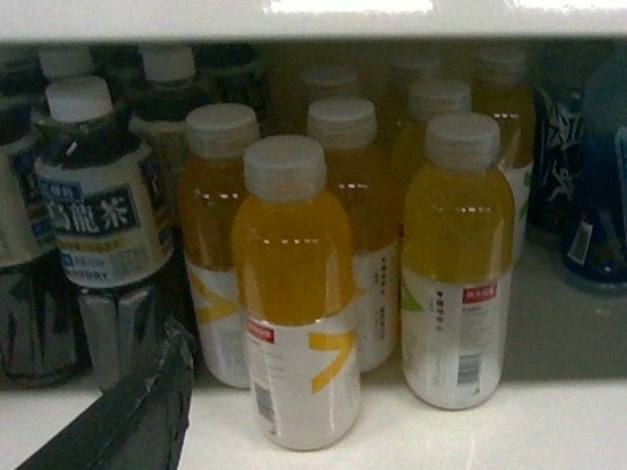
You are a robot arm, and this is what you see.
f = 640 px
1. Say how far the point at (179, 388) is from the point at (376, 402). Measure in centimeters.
around 34.0 centimeters
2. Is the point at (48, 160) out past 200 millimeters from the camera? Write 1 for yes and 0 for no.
1
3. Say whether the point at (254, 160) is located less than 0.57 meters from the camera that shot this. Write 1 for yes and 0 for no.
1
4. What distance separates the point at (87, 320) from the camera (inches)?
around 15.3 inches
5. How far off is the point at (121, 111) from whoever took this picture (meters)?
around 0.382 meters
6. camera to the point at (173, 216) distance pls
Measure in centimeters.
around 39.7 centimeters
